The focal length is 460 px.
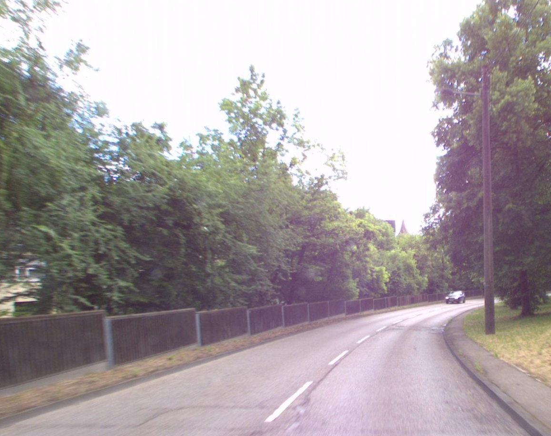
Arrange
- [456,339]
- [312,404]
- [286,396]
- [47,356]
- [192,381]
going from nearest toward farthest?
1. [312,404]
2. [286,396]
3. [47,356]
4. [192,381]
5. [456,339]

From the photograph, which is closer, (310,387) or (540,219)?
(310,387)

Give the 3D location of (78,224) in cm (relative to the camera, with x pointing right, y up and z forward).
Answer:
(-603, -34, 1621)

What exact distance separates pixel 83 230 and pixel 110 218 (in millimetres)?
1535

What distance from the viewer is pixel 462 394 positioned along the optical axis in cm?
700

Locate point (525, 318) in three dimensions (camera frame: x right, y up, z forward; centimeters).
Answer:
(1157, -442, 1939)

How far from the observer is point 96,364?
9.19 metres

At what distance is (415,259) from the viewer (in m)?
59.1

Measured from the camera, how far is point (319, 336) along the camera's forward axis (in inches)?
776

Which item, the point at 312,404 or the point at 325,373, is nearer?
the point at 312,404

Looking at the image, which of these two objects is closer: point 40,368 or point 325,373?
point 40,368

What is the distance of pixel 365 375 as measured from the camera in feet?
30.4

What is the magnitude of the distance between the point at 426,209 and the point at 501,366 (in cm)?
1381

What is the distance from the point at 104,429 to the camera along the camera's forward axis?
5868 mm

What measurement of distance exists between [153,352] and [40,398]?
12.7 ft

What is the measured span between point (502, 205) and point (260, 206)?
11.5 meters

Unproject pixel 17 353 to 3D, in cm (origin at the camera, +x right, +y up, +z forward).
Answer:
(-376, -204, 746)

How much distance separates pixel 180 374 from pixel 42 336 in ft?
10.6

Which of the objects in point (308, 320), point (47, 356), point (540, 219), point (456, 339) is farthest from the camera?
point (308, 320)

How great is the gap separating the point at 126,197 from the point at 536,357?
14062mm

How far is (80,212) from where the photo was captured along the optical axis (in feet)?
56.4

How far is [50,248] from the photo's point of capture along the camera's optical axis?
17044 millimetres

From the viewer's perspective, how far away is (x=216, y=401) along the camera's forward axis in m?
7.29
